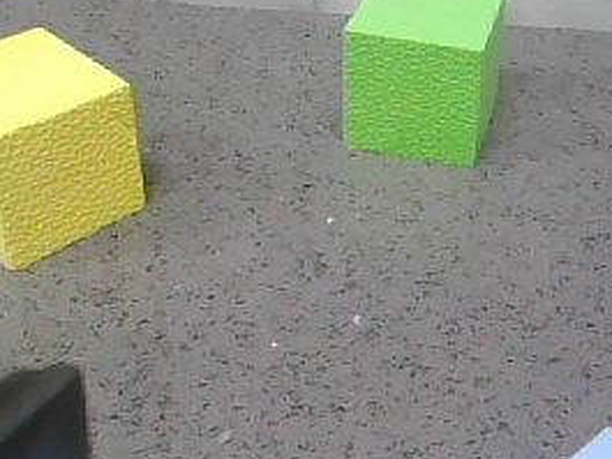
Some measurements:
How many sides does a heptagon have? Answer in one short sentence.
A heptagon has seven sides.
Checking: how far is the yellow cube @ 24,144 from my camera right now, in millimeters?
424 mm
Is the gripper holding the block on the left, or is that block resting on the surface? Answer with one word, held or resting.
Resting
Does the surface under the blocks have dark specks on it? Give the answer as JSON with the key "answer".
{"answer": "yes"}
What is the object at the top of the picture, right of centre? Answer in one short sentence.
It is a green block with a textured side.
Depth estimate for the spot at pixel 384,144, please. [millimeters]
505 mm
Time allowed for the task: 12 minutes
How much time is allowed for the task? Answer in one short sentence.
The time allowed for the task is 12 minutes.
